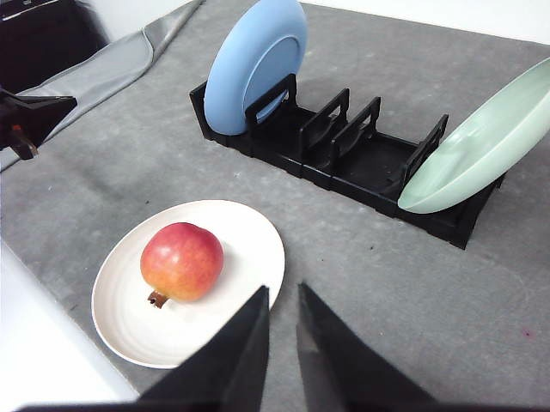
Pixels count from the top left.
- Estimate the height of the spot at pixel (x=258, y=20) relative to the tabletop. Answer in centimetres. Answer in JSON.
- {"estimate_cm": 18.0}
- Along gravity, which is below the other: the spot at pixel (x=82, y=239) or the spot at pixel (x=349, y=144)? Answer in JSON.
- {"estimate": "spot at pixel (x=82, y=239)"}
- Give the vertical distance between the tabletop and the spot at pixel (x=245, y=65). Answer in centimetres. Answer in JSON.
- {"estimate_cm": 14.2}
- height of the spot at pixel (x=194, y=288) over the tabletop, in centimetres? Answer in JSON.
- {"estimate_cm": 4.3}
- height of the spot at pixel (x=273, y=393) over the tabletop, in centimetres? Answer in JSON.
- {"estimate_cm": 0.0}
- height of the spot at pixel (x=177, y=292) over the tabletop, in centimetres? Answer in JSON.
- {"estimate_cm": 4.4}
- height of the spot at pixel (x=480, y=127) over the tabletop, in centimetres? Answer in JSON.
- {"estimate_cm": 6.0}
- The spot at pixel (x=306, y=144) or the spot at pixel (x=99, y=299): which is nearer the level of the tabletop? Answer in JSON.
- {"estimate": "spot at pixel (x=99, y=299)"}
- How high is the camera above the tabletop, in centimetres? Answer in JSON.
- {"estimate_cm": 35.7}
